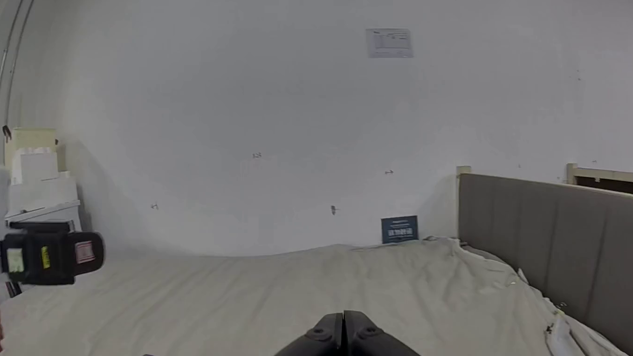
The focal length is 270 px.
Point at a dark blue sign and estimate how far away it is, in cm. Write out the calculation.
Position in the image: (396, 228)
Opposite edges: (382, 231), (417, 228)
Size in pixels = sqrt((417 - 382)^2 + (231 - 228)^2) = 35 px
Real size: about 17.4 cm
Depth = focal length * real size / size in pixels = 270 * 17.4 / 35 = 134.2 cm
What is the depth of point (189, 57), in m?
1.089
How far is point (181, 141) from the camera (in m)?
1.153
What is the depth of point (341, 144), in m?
1.191
